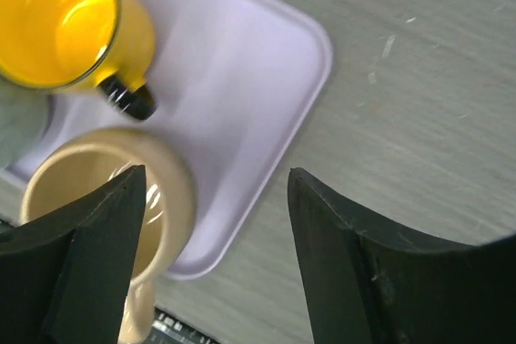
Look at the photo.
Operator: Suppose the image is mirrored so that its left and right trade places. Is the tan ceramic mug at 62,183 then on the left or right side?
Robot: right
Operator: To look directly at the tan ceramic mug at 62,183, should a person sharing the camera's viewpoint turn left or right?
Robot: left
